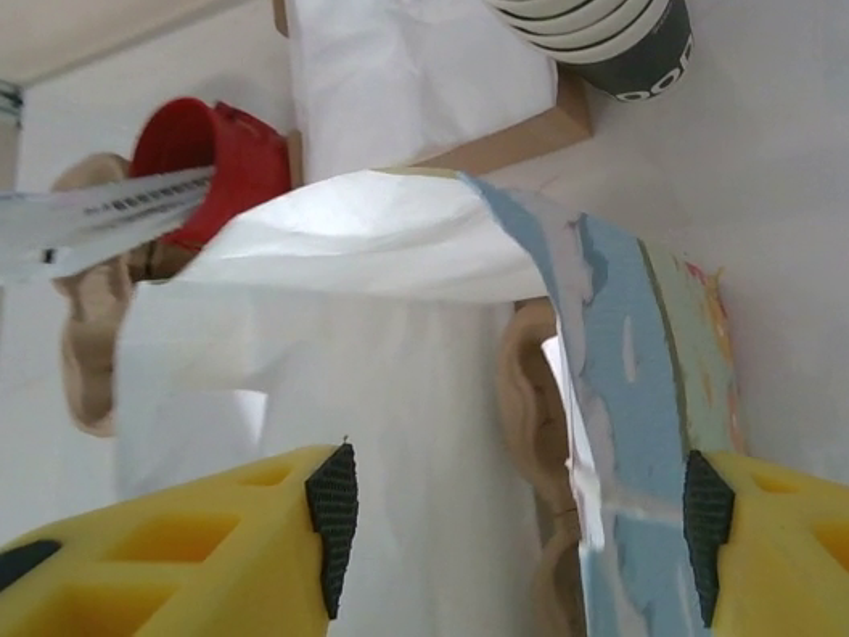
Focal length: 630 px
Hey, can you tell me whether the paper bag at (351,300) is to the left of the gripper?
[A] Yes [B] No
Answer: [A]
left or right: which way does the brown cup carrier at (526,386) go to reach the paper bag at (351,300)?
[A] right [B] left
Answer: [B]
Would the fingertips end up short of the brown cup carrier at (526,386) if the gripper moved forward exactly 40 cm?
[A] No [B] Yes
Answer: [A]
